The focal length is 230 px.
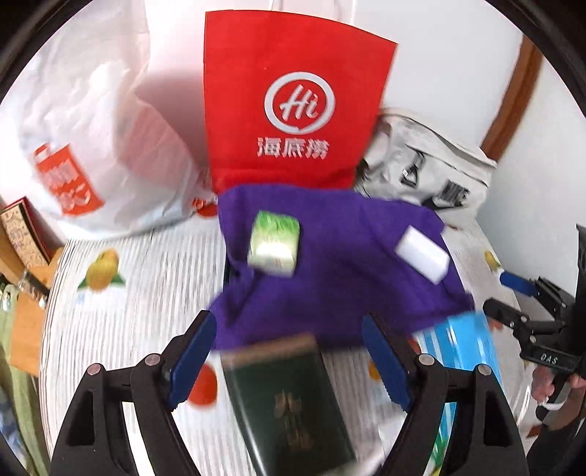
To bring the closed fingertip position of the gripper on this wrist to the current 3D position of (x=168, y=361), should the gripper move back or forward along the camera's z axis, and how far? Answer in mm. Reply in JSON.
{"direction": "back", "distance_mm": 62}

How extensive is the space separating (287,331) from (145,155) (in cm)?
23.0

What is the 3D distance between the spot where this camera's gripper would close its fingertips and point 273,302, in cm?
11.3

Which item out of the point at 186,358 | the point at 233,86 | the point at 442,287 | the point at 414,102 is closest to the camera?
the point at 186,358

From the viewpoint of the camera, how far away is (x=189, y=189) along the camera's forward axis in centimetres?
28.2

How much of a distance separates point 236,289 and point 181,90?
1.034ft

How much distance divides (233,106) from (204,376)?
29.6cm

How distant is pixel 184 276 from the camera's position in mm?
249

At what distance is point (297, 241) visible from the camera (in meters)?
0.27

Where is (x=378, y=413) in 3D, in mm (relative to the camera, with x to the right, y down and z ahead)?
(99, 176, 189)

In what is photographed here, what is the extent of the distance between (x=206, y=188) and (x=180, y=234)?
88mm

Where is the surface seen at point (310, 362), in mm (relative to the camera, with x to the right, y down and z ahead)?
(17, 84, 160)

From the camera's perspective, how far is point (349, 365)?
0.719 feet

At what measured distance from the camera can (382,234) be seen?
12.38 inches

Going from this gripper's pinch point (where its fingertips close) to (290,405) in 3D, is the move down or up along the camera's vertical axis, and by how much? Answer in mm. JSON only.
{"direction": "down", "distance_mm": 76}

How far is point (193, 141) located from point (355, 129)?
0.25m

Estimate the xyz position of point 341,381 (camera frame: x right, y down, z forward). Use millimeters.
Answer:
(55, 136, 208)

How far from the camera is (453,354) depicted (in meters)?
0.19

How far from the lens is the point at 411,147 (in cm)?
29.7

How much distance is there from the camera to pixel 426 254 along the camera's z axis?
10.98 inches

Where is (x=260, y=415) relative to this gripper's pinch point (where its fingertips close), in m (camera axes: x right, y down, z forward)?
(-0.020, 0.081, 0.000)

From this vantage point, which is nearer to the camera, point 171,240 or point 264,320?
point 264,320

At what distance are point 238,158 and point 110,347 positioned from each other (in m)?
0.29

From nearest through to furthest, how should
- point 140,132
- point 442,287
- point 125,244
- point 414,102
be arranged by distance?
1. point 140,132
2. point 125,244
3. point 442,287
4. point 414,102

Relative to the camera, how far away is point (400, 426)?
178mm

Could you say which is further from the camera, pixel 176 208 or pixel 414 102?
pixel 414 102

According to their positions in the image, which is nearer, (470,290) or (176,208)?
(176,208)
